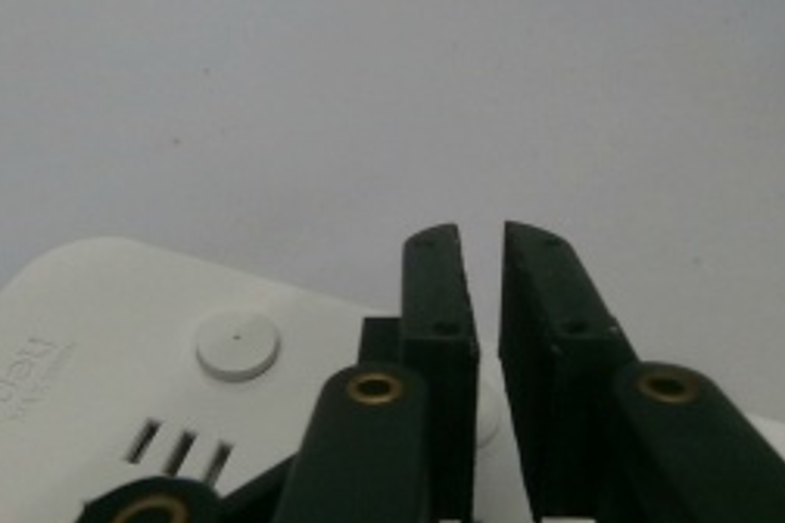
The real-world width of the round button located at (238,340) is close to 1.4 centimetres.
Between the power strip located at (141,362) and the round button located at (238,340), the distance is 1.7 centimetres.
